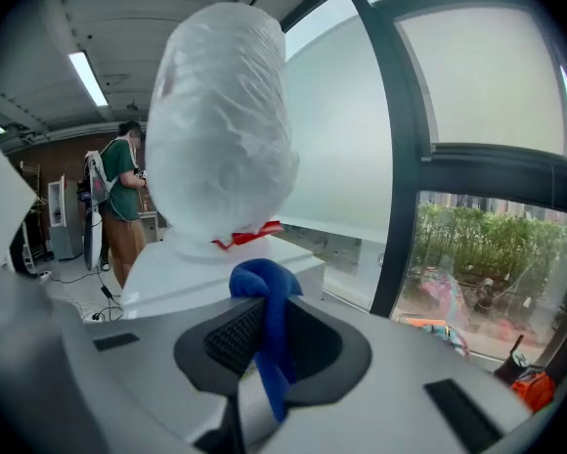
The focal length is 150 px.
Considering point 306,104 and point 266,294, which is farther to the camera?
point 306,104

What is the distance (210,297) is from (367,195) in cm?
65.8

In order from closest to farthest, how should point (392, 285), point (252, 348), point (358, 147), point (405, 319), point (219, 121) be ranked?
point (252, 348) < point (219, 121) < point (405, 319) < point (392, 285) < point (358, 147)

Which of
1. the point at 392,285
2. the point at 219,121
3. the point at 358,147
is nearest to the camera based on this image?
the point at 219,121

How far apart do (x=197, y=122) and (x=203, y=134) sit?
0.02 m

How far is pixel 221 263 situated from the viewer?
7.52 inches

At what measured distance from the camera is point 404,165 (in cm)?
36.3

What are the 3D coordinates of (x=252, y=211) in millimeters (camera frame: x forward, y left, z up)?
(164, 35, 17)

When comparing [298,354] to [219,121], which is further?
[219,121]

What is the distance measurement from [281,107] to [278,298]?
0.24 metres

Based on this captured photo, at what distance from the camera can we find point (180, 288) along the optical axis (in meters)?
0.14

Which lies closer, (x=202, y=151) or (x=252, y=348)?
(x=252, y=348)

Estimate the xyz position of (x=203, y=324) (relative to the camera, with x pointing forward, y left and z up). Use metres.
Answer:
(0.057, 0.037, -0.046)

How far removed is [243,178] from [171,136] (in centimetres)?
10.1

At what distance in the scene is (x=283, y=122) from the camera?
0.18 meters

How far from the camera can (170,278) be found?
0.15 meters

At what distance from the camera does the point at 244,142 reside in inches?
5.53

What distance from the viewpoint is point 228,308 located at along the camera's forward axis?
75 millimetres

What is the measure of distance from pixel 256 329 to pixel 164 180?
0.622ft

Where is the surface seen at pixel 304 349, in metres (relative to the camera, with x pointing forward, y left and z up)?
(0.081, -0.014, -0.081)

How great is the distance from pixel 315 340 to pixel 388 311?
57.4 cm

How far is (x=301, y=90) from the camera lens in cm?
73.4

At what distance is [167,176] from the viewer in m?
0.14
